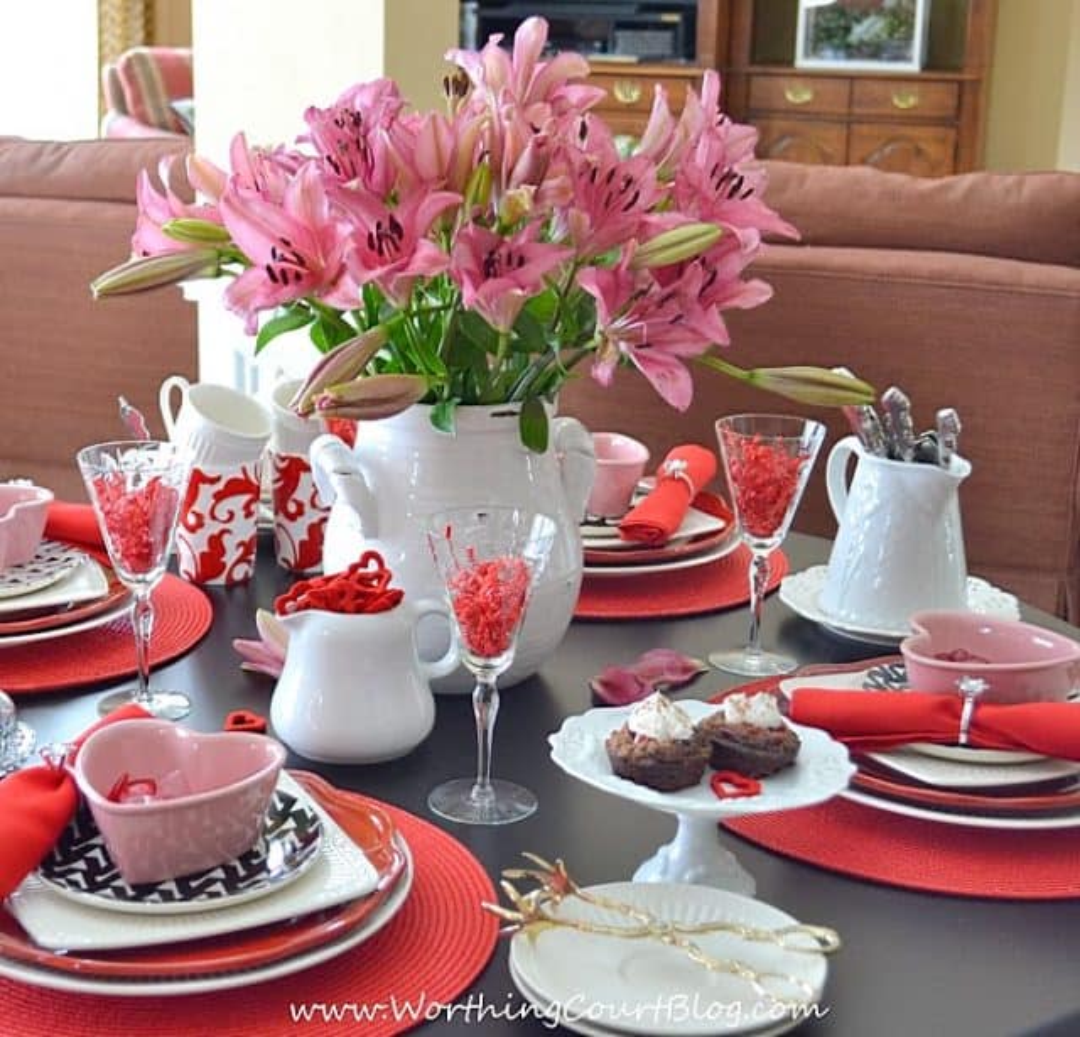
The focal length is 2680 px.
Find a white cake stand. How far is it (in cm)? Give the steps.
Location: (701, 801)
Endpoints: (552, 757), (846, 787)
Size in pixels = √((846 - 552)² + (787 - 757)²) = 296 px
Real size ≈ 17.6 cm
Distance from the camera = focal length × real size / size in pixels = 2680 × 17.6 / 296 = 159.4 cm
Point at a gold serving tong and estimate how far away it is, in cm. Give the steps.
Location: (655, 928)
Endpoints: (500, 887), (837, 948)
Size in pixels = √((837 - 500)² + (948 - 887)²) = 342 px
Real size ≈ 19.2 cm
Distance from the camera = focal length × real size / size in pixels = 2680 × 19.2 / 342 = 150.5 cm
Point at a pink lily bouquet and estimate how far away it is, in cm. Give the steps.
Location: (485, 242)
Endpoints: (134, 242), (795, 235)
Size in pixels = √((795 - 134)² + (242 - 235)²) = 661 px
Real size ≈ 44.9 cm
Distance from the camera = focal length × real size / size in pixels = 2680 × 44.9 / 661 = 182.0 cm
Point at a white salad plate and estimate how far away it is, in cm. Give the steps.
Location: (199, 922)
Endpoints: (31, 933), (372, 865)
Size in pixels = √((372 - 31)² + (933 - 865)²) = 348 px
Real size ≈ 19.4 cm
Distance from the camera = focal length × real size / size in pixels = 2680 × 19.4 / 348 = 149.4 cm
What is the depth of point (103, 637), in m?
2.031
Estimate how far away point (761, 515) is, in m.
1.991
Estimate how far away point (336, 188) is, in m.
1.743
